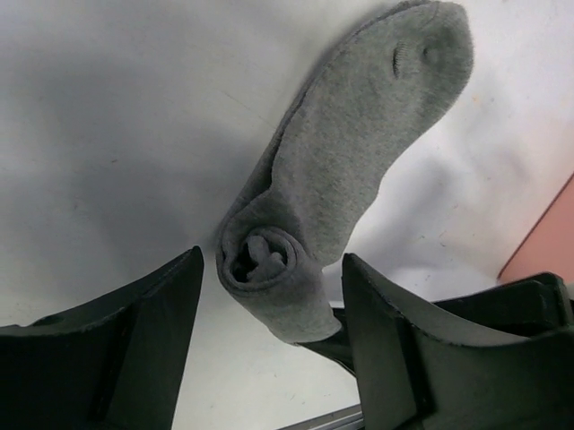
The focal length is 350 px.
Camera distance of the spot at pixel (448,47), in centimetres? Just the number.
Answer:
16
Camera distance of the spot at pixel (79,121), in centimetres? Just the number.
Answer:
11
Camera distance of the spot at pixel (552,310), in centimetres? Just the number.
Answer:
16
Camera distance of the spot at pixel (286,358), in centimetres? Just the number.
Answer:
26
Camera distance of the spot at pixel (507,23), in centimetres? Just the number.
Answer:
20
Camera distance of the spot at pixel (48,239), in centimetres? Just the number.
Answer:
12
